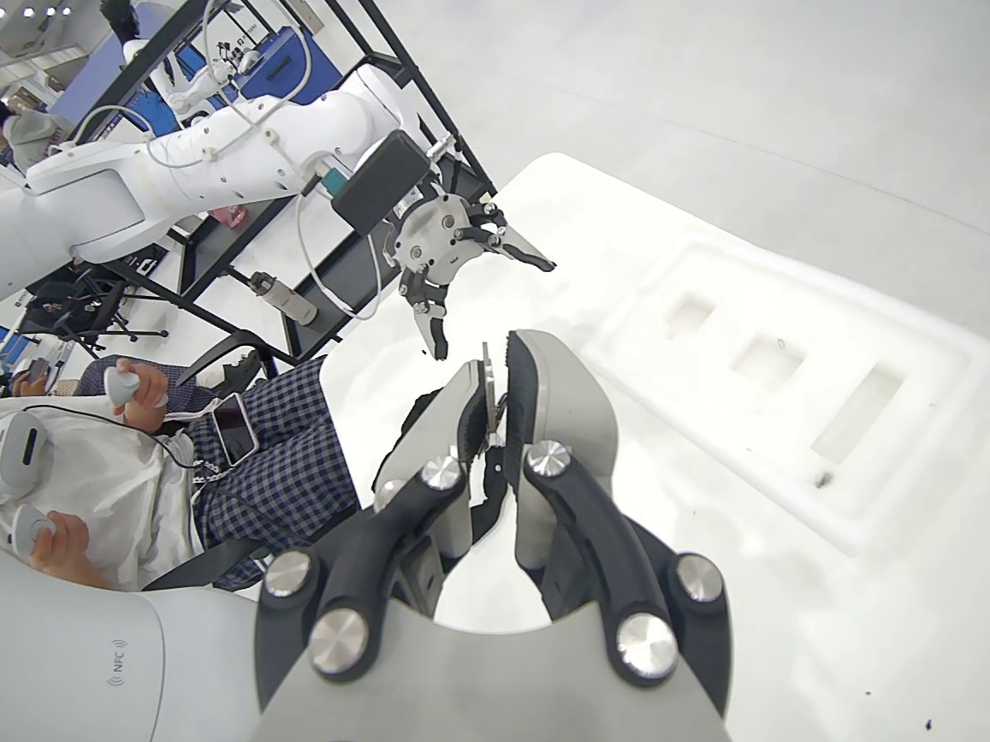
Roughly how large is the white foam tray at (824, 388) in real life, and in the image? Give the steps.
True span ≈ 31.1 cm
Edges: (662, 261), (928, 454)
Span in pixels = sqrt((928 - 662)^2 + (454 - 261)^2) = 329 px
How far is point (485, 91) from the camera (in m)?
2.206
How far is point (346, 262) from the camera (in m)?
1.344
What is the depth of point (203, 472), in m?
0.780
